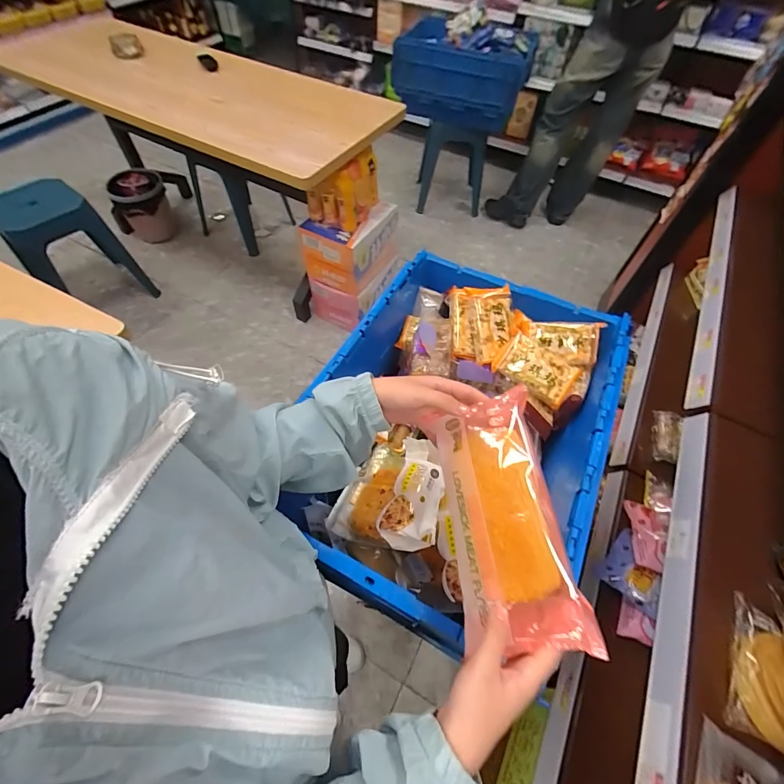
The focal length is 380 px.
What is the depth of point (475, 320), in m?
0.656
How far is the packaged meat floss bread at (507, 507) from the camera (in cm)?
37.2
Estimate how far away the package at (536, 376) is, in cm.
64.0
